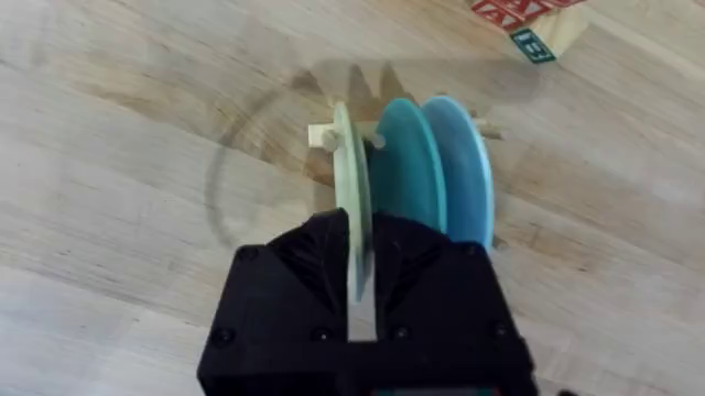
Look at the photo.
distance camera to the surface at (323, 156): 11.5 inches
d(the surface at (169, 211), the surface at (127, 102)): 3.1 inches
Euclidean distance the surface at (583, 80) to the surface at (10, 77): 15.6 inches
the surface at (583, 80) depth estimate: 11.9 inches
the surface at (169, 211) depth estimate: 11.4 inches
